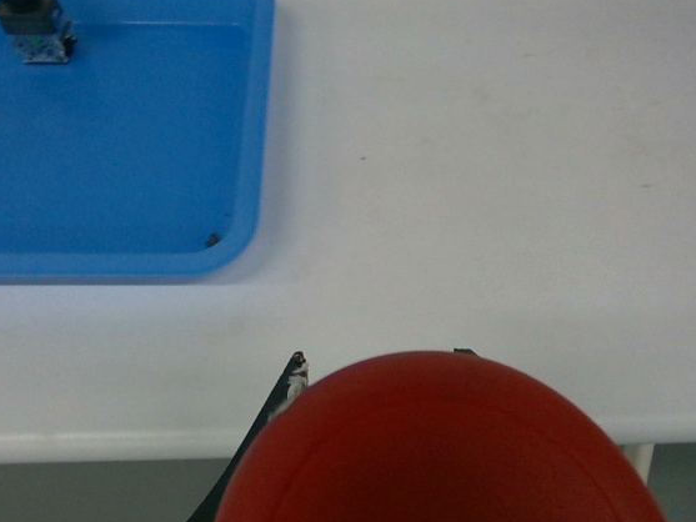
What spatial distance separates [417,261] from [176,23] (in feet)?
0.88

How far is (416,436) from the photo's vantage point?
0.07 metres

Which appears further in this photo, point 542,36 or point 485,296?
point 542,36

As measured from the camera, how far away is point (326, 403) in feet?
0.24

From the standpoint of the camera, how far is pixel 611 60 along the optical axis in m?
0.40

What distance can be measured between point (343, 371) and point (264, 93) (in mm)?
274

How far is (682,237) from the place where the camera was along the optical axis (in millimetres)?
319

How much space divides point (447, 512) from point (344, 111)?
0.32m

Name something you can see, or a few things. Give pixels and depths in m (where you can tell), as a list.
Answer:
- red button [440, 452]: 0.066 m
- blue box [104, 134]

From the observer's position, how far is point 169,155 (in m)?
0.32

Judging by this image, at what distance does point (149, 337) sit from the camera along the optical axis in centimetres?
26.5

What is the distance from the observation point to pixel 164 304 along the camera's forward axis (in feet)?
0.90

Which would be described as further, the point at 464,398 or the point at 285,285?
the point at 285,285

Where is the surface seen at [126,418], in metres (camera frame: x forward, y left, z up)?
(0.244, 0.108, -0.078)

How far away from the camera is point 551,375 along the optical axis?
0.881ft

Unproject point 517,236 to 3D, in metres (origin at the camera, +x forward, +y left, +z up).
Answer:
(0.312, -0.103, 0.014)

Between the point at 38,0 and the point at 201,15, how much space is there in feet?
0.36
